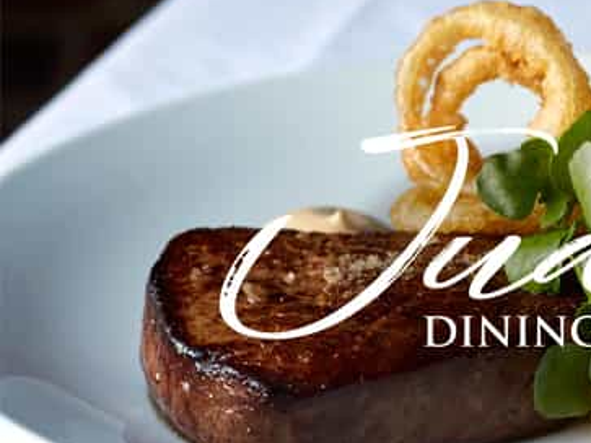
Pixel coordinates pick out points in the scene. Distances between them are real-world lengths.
Query: For the log: distance between the spot at pixel [277, 381] and the spot at pixel [80, 336]? A rough figure will do.
Result: Approx. 0.08 metres.
Query: Of the two, the spot at pixel [277, 381] and the spot at pixel [161, 127], which one is farther back?
Result: The spot at pixel [161, 127].
Query: Is the spot at pixel [80, 336] nearer than 0.78 metres to the camera or not? Answer yes or no.
Result: Yes.
Query: Depth estimate for the cooked steak, please. A rough figure will do.
Result: Approx. 0.54 metres.
